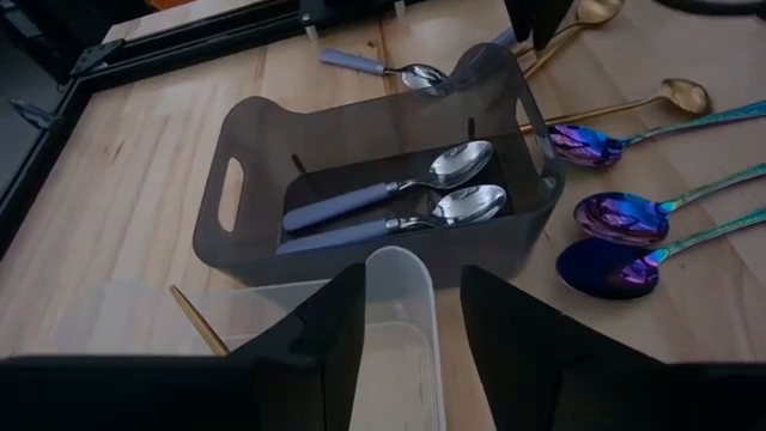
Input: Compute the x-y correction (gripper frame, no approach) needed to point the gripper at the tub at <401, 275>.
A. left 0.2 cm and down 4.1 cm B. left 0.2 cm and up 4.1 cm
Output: A. left 0.2 cm and down 4.1 cm
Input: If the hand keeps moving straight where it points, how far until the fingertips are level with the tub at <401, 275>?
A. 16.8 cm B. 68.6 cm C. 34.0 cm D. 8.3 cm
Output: D. 8.3 cm
